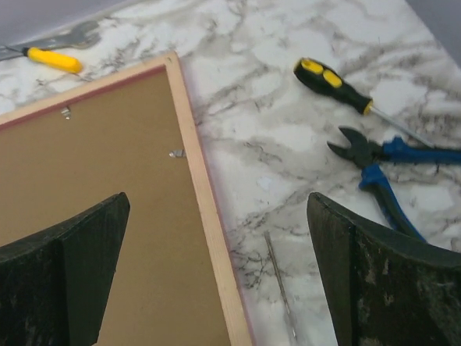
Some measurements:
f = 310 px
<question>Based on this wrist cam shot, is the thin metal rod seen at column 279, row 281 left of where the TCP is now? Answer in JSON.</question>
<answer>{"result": false}</answer>
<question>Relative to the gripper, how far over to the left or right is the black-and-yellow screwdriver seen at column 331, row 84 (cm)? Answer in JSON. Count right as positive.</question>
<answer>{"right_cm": 10.5}</answer>
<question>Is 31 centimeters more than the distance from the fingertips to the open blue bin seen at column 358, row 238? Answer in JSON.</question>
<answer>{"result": null}</answer>
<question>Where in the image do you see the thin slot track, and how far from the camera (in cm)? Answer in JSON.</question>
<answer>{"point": null, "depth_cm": null}</answer>
